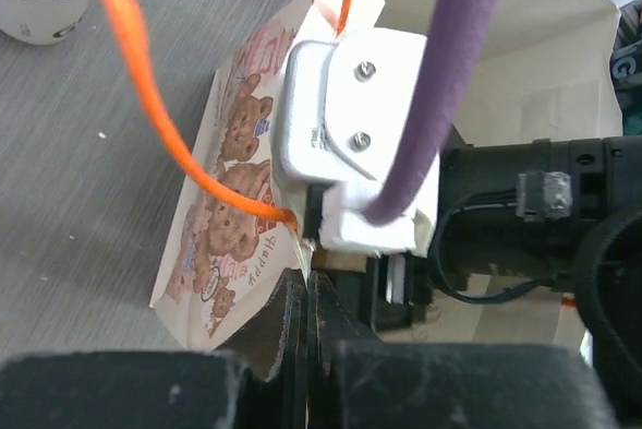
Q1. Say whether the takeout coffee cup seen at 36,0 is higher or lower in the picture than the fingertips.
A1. The takeout coffee cup seen at 36,0 is higher in the picture.

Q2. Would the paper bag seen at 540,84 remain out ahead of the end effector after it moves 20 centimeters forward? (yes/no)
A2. no

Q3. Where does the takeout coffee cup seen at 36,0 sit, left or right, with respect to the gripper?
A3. Left, as far as I can tell.

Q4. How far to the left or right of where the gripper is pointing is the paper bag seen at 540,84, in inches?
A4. It comes to 5.2 inches right.

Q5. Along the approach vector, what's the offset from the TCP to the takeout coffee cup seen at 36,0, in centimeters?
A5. 15.3 centimeters along the approach axis.

